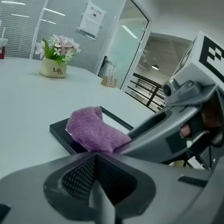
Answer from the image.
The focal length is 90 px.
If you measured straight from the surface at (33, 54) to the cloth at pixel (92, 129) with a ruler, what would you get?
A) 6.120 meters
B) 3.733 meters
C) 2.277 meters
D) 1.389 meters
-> D)
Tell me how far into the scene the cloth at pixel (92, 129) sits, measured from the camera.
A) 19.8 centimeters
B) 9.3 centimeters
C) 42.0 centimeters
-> B)
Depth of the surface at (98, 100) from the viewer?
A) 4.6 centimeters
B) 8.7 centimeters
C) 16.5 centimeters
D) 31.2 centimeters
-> D)
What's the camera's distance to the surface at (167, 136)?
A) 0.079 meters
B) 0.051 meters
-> A)
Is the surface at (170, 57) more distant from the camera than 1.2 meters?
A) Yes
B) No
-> A)
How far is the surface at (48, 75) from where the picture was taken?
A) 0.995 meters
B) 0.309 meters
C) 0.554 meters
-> B)
